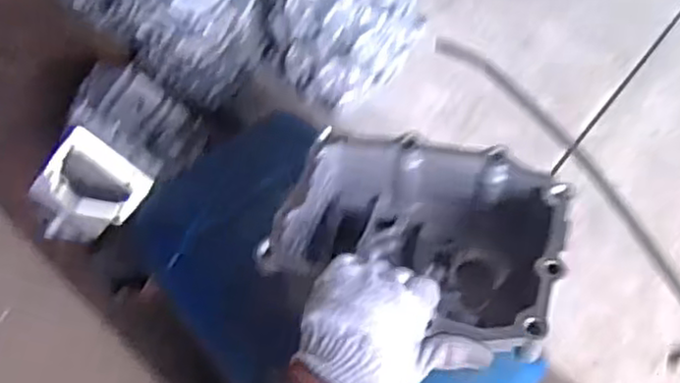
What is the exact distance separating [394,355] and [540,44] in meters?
0.760

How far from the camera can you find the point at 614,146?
41.87 inches

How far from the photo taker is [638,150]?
1054 mm

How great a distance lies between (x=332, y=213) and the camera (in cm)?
70.2

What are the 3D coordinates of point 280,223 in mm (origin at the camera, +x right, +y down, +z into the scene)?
(-50, 27, 597)

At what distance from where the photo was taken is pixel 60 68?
1.301 meters

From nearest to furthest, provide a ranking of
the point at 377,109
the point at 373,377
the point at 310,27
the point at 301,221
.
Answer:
1. the point at 373,377
2. the point at 301,221
3. the point at 310,27
4. the point at 377,109

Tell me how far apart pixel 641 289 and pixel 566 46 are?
38.8 cm

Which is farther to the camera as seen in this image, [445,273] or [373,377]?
[445,273]

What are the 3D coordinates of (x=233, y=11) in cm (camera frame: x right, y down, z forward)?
(-15.8, -26.7, 104.9)

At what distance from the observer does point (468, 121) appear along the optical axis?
42.87 inches

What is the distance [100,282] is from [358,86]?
483mm

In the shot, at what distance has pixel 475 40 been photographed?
114.6 centimetres

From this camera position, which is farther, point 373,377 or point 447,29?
point 447,29

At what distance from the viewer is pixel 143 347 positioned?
105.1 centimetres

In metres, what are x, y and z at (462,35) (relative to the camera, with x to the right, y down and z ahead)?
(0.199, -0.253, 1.151)

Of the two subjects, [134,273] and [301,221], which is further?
[134,273]

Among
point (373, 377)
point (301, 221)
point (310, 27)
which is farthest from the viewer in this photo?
point (310, 27)

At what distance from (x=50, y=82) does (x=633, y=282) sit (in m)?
1.039

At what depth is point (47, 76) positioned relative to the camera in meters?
1.285

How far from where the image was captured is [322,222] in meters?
0.671

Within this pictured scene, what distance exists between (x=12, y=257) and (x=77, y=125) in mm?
935

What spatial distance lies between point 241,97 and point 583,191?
1.839 feet
